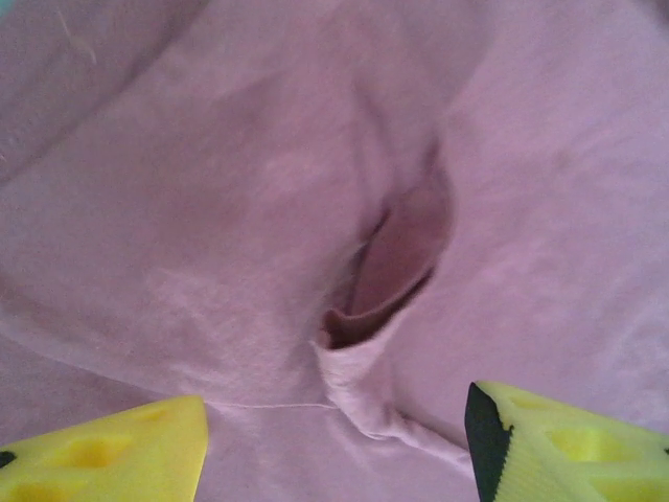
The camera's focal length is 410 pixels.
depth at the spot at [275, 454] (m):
0.186
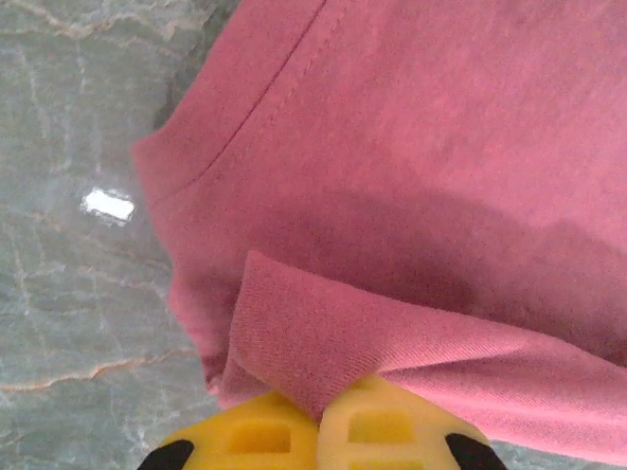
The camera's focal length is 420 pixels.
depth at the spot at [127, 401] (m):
0.166
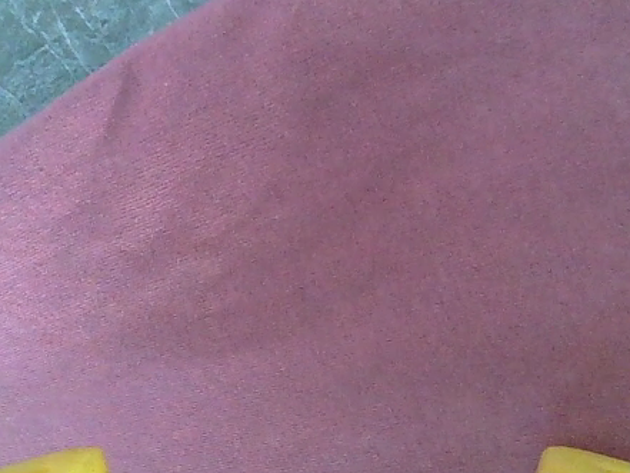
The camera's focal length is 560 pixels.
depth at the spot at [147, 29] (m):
0.105
